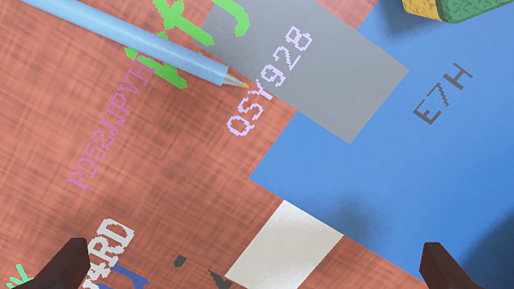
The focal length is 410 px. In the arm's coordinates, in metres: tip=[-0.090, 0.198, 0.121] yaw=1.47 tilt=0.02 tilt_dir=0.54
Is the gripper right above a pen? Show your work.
Pen: at (140, 40)
Spot straight below the gripper: (254, 166)
Gap right in the image ≈ -0.037 m
Gap up in the image ≈ 0.048 m
Image right, in the arm's axes = (cos(yaw), sin(yaw)) = (cos(1.47), sin(1.47)) = (0.101, 0.995)
Image up, in the arm's axes = (-sin(yaw), cos(yaw)) = (-0.995, 0.101)
Move = gap right × image right + gap up × image up = -0.037 × (0.101, 0.995) + 0.048 × (-0.995, 0.101) = (-0.051, -0.032) m
Goal = tip + move = (-0.090, 0.198) + (-0.051, -0.032) = (-0.141, 0.166) m
Length of the move = √((-0.051)² + (-0.032)²) = 0.060 m
Lined up (within 0.02 m)? 0.060 ≥ 0.02, so no
